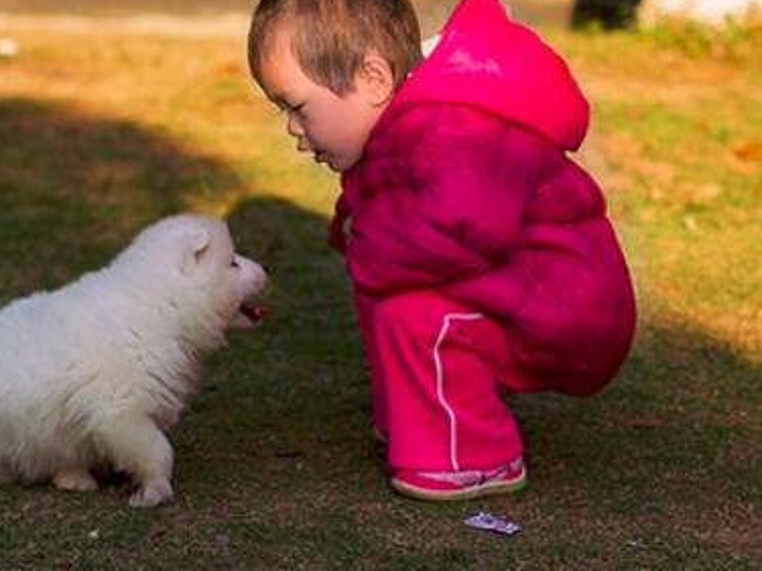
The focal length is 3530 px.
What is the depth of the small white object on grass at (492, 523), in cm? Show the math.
Edge pixels: (466, 518), (521, 530)
Actual span ≈ 11.4 cm
Apparent span = sqrt((521 - 466)^2 + (530 - 518)^2) = 56 px
Distance = focal length * actual span / apparent span = 3530 * 11.4 / 56 = 718.6 cm
